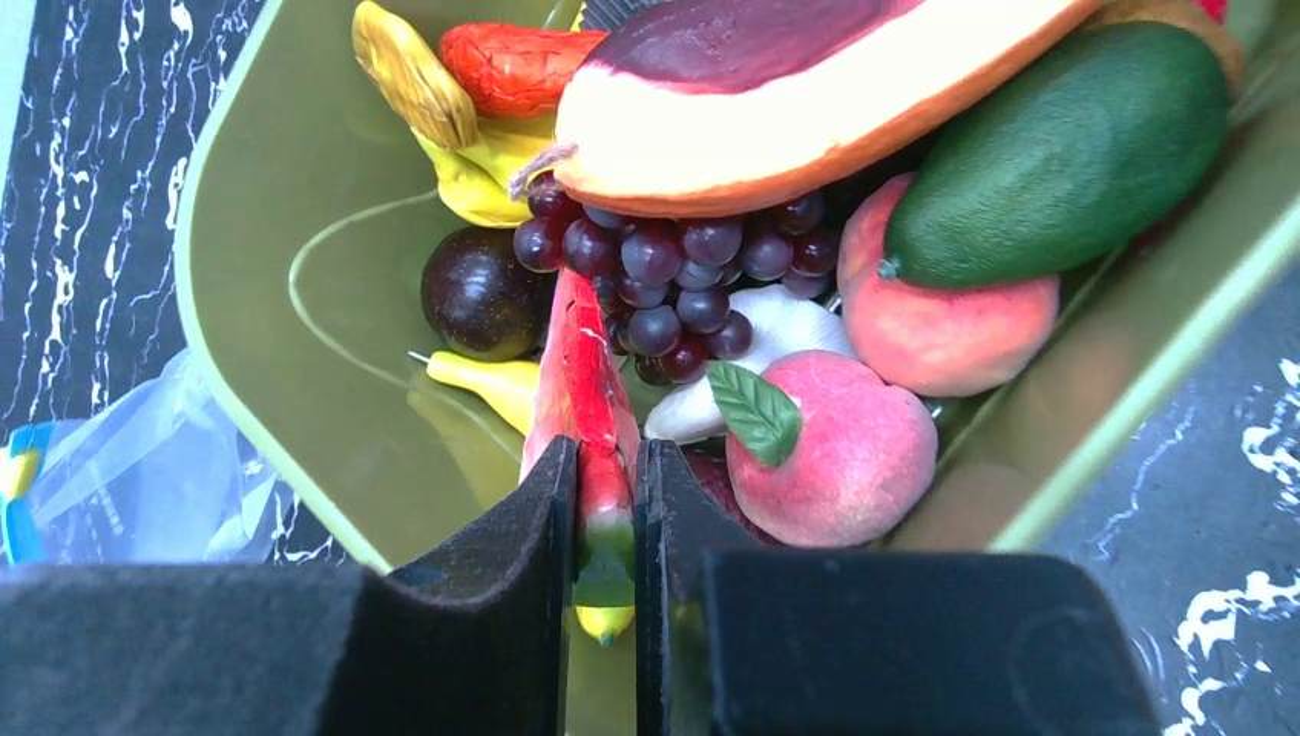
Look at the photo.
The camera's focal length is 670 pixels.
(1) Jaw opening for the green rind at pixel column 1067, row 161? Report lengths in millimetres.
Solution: 53 millimetres
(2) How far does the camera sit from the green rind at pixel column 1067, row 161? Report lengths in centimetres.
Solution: 16.7 centimetres
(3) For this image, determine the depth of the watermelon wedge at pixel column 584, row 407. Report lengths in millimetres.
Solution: 154 millimetres
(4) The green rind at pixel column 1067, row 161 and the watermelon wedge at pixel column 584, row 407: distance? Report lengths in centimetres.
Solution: 13.6 centimetres
